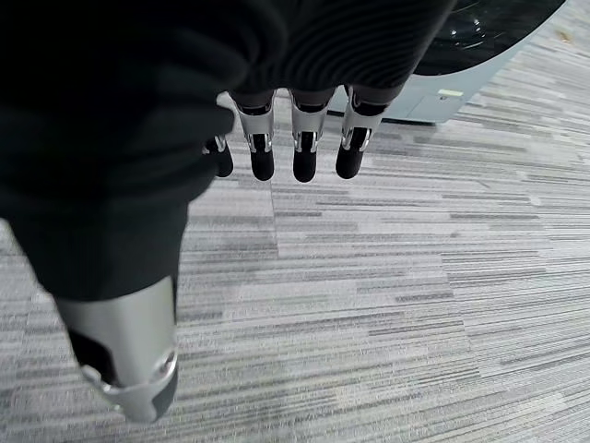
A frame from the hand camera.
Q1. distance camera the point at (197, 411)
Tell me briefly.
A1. The depth is 0.503m.

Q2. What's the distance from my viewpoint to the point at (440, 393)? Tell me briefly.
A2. Looks like 0.635m.

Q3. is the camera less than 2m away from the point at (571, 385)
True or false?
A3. true

